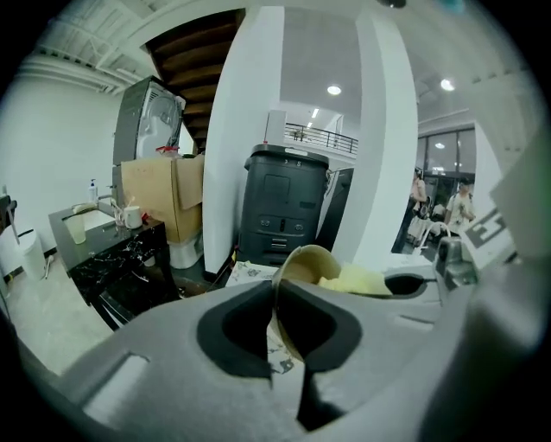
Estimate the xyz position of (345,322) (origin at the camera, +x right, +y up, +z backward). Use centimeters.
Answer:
(3.5, -5.1, -5.2)

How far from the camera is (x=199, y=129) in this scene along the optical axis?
6.513 ft

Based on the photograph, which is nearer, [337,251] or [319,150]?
[337,251]

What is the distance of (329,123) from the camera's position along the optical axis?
4449mm

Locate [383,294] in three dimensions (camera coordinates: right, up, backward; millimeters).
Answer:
(100, -68, -91)

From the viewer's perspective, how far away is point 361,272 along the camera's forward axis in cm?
12.4

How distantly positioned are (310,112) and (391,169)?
5.701 m

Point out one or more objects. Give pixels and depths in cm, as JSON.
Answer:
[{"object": "cloth", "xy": [358, 280], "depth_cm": 11.8}]

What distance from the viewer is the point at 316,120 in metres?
4.436

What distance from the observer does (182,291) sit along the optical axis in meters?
0.791

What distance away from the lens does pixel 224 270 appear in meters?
0.988

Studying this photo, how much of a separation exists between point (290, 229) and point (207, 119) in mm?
2421

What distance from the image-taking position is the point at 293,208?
32.93 inches

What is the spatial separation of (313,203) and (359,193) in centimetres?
31.8

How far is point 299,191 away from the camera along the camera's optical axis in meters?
0.804

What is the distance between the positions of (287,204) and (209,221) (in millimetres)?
511

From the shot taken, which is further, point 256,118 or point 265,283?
point 256,118

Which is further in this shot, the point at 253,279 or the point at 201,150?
the point at 201,150
